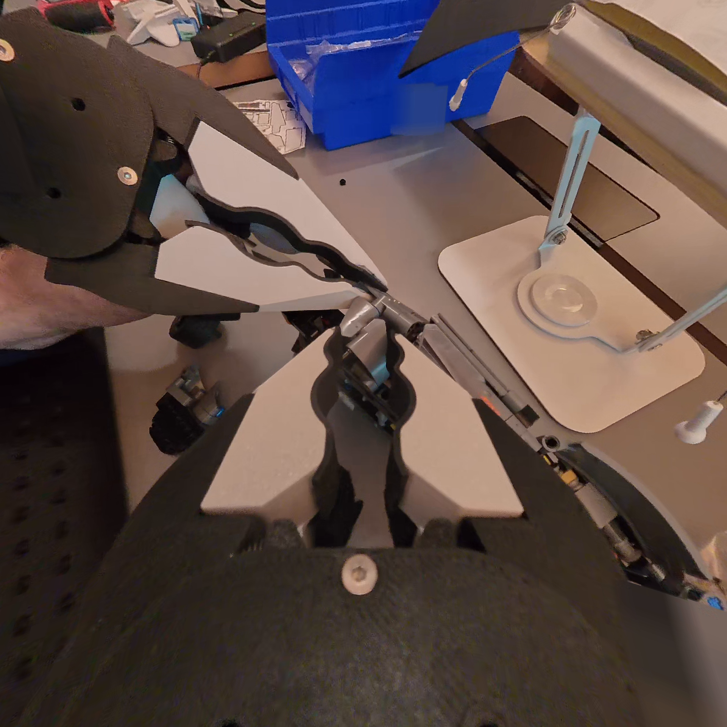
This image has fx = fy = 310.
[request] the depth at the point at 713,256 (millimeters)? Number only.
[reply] 337
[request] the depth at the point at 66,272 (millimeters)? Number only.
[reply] 111
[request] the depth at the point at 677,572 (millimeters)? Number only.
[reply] 116
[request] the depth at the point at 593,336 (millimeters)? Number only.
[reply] 282
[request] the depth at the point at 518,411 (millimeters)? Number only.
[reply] 130
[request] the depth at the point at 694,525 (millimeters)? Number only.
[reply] 219
